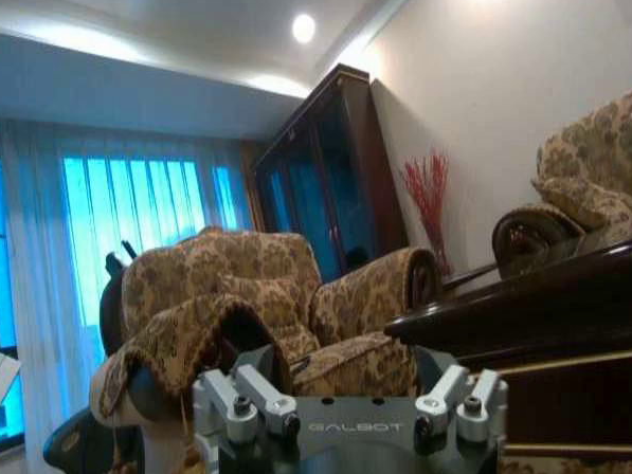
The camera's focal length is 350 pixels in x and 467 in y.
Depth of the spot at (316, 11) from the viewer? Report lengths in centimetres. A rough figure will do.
roughly 310 centimetres
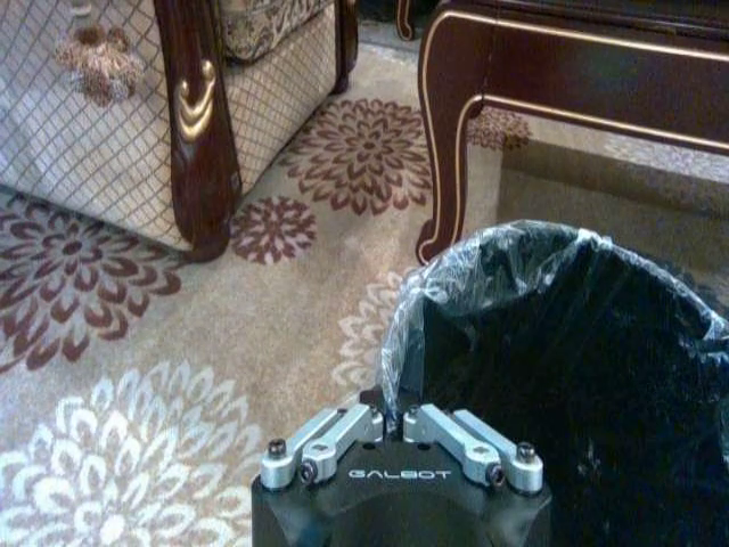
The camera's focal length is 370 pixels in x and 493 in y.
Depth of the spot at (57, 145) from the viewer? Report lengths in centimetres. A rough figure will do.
roughly 74 centimetres
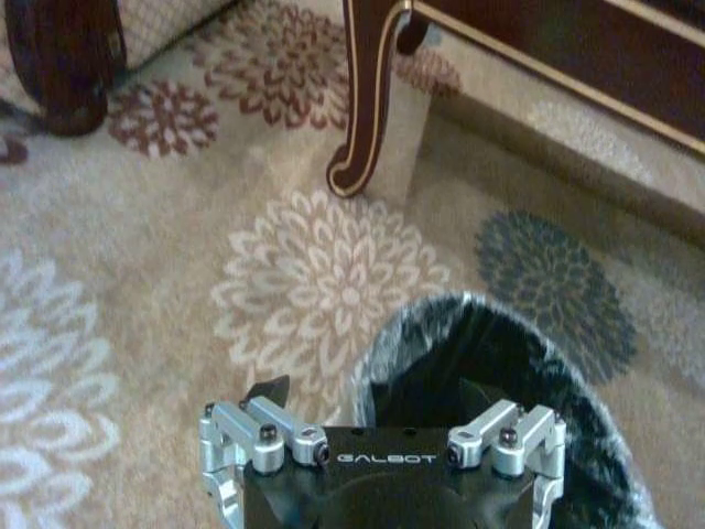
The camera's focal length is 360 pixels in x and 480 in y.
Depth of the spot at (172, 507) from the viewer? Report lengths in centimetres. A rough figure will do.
roughly 41 centimetres
